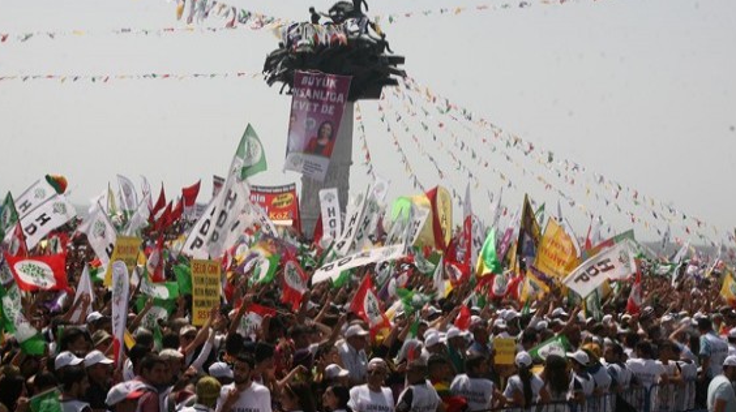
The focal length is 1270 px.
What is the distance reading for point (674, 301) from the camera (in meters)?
21.8

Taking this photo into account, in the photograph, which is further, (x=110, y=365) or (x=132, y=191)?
(x=132, y=191)

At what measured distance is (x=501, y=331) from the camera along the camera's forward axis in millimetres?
13301

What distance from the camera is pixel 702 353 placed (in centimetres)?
1410

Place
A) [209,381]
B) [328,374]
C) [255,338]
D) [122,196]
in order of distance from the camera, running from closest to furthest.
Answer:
[209,381], [328,374], [255,338], [122,196]

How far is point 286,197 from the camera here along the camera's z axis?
1173 inches

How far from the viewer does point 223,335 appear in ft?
35.3

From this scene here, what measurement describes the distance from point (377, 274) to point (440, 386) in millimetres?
10049

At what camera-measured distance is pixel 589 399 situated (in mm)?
11499

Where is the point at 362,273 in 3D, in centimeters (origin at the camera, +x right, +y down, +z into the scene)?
(-10, 110, 2077)

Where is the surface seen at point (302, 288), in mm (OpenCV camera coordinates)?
(-764, 961, 14673)

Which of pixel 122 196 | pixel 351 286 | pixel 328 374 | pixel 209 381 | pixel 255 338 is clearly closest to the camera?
pixel 209 381

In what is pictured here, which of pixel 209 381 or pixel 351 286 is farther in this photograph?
pixel 351 286

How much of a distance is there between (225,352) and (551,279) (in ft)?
30.7

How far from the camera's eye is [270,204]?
29.9 meters

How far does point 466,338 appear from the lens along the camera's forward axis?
11.4 m

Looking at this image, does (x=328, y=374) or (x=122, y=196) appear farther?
(x=122, y=196)

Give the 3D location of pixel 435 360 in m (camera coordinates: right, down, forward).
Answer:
(0.52, 1.20, 9.81)

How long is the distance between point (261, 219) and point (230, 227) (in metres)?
4.02

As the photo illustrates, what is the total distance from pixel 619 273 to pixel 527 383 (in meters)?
6.04

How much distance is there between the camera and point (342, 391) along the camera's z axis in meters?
8.66

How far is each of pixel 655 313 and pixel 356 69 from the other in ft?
98.7

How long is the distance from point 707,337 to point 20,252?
8046 millimetres
